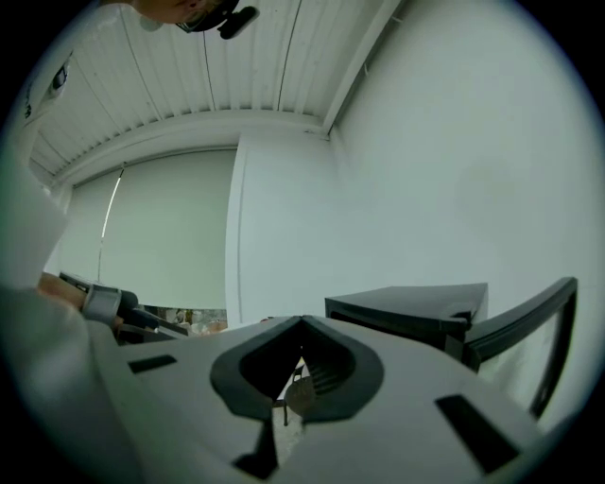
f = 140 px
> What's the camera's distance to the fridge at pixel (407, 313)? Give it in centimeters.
~19.2cm
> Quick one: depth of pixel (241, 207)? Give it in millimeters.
~1120mm
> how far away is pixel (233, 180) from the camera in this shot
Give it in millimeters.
~1157mm
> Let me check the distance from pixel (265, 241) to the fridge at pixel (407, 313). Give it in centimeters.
~104.2cm
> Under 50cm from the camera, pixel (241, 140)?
no
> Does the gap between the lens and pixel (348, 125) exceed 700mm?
yes
